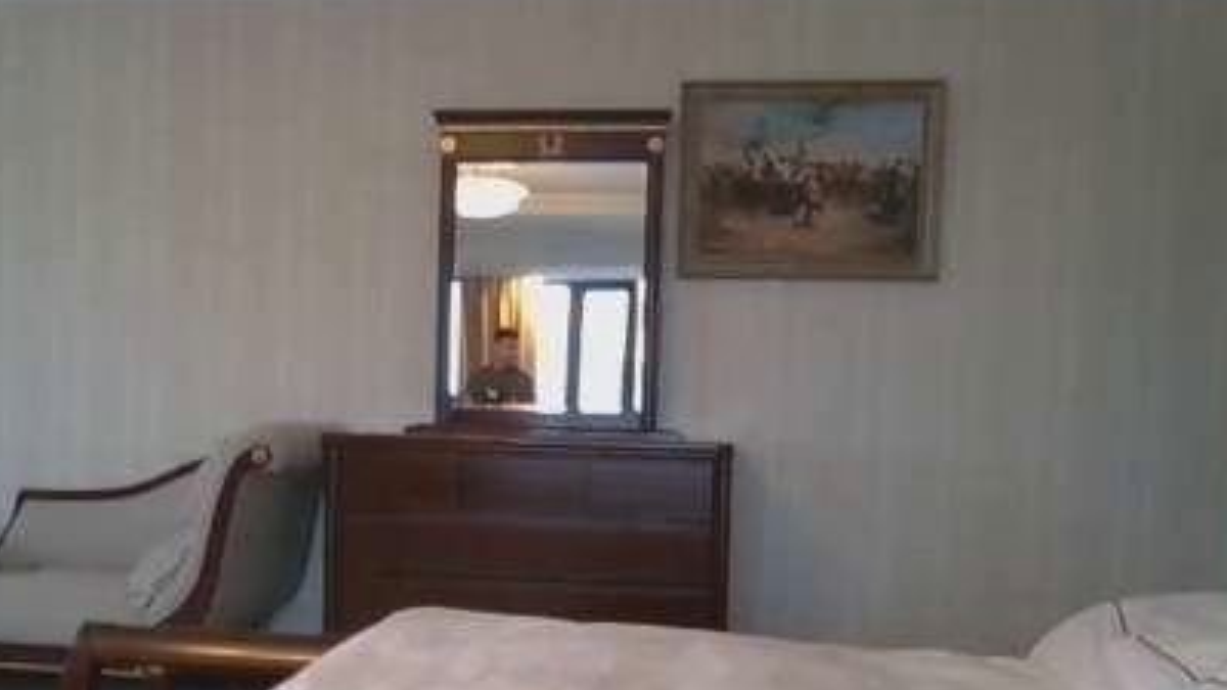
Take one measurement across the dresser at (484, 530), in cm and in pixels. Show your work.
Actual size: about 108.3 cm
Endpoints: (329, 530), (728, 530)
Apparent size = 728 - 329 = 399 px
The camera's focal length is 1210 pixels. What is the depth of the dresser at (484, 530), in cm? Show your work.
Depth = focal length * actual size / apparent size = 1210 * 108.3 / 399 = 328.4 cm
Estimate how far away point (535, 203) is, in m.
3.616
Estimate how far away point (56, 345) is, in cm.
380.6
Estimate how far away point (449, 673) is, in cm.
150.4
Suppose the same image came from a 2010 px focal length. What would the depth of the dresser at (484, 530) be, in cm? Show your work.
Depth = focal length * actual size / apparent size = 2010 * 108.3 / 399 = 545.6 cm
